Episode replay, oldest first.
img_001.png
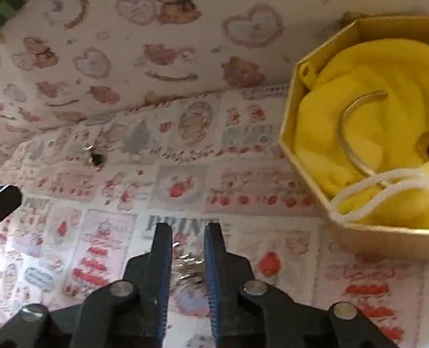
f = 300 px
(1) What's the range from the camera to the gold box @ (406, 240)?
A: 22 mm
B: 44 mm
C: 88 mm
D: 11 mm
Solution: C
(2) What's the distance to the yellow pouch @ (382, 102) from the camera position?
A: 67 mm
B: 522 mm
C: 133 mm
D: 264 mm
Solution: C
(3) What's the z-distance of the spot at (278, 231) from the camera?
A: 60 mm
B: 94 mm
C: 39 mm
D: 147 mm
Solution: D
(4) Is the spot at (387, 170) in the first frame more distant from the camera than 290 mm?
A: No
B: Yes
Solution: A
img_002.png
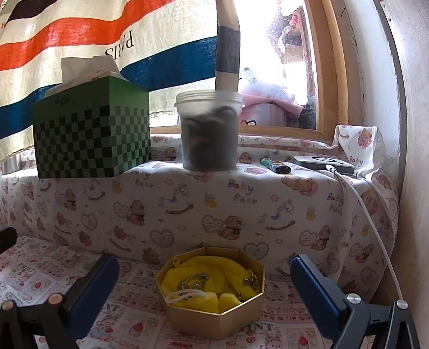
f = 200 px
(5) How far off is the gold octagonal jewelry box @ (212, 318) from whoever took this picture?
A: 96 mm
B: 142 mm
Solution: B
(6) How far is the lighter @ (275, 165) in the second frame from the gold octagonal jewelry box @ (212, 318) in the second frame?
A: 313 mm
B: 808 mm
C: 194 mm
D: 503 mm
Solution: C
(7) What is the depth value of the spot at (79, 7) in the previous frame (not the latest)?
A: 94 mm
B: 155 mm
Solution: B
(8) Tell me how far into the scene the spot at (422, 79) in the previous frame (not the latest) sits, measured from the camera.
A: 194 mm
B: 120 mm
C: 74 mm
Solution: B
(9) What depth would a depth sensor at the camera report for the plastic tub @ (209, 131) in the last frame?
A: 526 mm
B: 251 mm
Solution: B
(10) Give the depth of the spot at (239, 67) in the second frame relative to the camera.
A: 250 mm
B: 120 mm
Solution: A
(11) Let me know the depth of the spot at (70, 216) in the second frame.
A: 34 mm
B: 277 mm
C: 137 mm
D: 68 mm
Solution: B
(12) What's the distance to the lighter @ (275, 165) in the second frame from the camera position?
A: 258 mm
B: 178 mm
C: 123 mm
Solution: A
